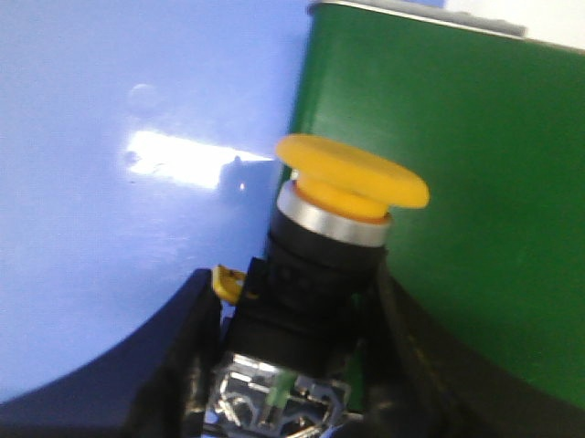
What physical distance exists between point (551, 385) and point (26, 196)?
0.25 metres

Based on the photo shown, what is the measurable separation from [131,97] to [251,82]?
61 mm

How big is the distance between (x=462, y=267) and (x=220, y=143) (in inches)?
5.14

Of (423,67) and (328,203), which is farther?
(423,67)

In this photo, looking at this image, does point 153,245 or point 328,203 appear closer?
point 328,203

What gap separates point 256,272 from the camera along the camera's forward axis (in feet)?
0.38

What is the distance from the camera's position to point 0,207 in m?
0.23

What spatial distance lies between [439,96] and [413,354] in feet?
0.37

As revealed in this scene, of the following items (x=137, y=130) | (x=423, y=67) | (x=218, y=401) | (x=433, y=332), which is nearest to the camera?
(x=433, y=332)

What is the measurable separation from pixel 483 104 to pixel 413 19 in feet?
0.14

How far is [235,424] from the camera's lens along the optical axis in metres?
0.11

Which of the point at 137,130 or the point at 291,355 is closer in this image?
the point at 291,355

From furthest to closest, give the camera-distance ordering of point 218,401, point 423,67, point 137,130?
point 137,130, point 423,67, point 218,401

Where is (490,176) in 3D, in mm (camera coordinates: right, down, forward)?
(75, -8, 171)

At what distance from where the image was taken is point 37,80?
0.23 meters

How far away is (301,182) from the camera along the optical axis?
11.4cm

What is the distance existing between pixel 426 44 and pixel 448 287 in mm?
92

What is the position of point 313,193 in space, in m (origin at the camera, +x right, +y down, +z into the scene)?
(0.005, -0.001, 0.110)

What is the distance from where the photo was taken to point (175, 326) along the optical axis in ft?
0.28

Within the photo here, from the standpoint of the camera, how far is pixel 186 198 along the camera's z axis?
0.23 meters

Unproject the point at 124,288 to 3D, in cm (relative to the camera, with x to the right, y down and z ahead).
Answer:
(-8.7, 4.7, 23.3)

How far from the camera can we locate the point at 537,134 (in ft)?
0.56

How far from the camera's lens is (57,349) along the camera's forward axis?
0.762ft
